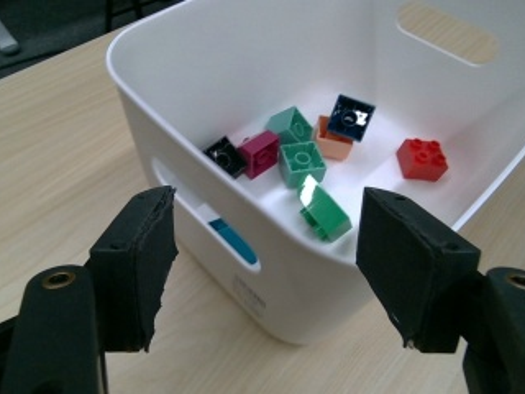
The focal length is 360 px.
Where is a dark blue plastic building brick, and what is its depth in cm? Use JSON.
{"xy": [351, 112], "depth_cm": 29.7}
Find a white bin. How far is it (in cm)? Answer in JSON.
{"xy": [219, 61], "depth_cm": 25.5}
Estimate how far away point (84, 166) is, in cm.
32.2
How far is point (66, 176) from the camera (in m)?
0.315
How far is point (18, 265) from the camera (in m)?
0.268
